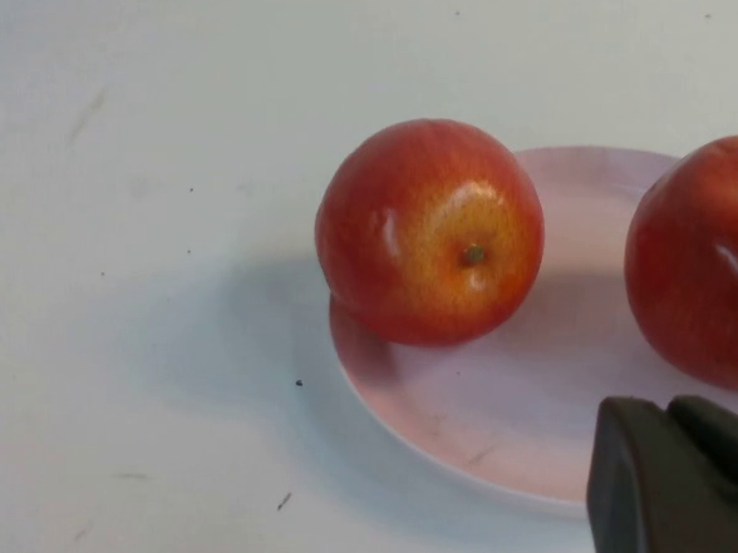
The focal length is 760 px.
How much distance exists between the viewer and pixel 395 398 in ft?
0.90

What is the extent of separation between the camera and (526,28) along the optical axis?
19.05 inches

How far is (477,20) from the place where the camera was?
50.2cm

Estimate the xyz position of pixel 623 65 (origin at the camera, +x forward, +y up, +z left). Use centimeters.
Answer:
(43.4, 11.8, -14.2)

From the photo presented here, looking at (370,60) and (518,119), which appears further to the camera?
(370,60)

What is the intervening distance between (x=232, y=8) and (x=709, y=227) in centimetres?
44.6

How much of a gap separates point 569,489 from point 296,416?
3.89 inches

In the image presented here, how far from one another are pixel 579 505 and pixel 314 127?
0.880 feet

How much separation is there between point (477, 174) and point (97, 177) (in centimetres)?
26.5

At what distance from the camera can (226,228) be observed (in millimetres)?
370

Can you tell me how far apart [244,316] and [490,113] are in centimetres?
18.4

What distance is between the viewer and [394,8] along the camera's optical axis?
533 millimetres

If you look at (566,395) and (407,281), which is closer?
(407,281)

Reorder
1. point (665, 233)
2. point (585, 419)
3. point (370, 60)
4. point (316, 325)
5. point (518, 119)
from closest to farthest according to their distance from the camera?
1. point (665, 233)
2. point (585, 419)
3. point (316, 325)
4. point (518, 119)
5. point (370, 60)

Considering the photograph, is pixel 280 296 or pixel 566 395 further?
pixel 280 296

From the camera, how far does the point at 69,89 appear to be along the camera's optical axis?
50.7 centimetres

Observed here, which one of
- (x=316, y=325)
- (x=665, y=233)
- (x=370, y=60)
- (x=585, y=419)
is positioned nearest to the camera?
(x=665, y=233)

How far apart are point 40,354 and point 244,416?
0.334 feet

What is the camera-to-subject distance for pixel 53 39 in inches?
22.55

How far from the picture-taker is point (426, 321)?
0.23 meters

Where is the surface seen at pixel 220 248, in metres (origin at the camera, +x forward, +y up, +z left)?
(0.359, 0.013, 0.070)

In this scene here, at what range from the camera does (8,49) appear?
1.873 ft

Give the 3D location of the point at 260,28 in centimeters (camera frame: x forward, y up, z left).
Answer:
(53.8, 17.3, 7.6)
